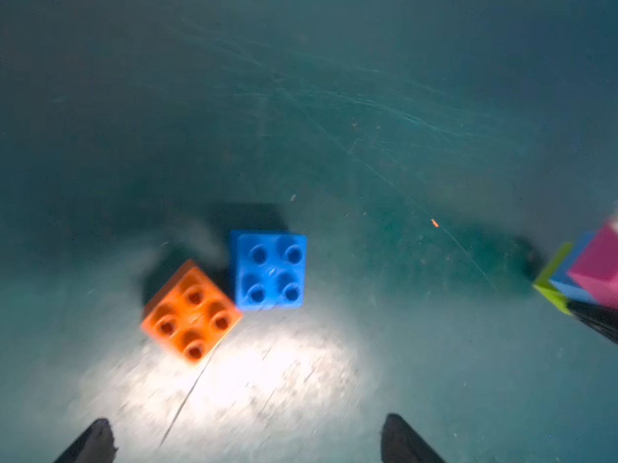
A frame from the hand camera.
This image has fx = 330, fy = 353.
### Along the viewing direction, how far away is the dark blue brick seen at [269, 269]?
14 centimetres.

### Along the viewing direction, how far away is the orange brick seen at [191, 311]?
13 centimetres.

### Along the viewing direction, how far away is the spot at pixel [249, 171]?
15 centimetres.

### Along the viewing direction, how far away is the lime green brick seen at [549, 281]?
22 centimetres.

